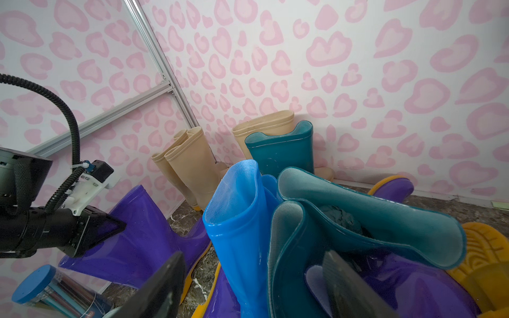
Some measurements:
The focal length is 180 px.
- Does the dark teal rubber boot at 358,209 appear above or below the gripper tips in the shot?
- In the shot, the dark teal rubber boot at 358,209 is above the gripper tips.
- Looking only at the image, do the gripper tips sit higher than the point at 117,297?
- Yes.
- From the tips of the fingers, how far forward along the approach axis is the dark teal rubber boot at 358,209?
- 9.6 cm from the fingertips.
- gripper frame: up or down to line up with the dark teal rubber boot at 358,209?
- It's down.
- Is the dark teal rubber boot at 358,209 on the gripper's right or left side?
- I'm going with right.
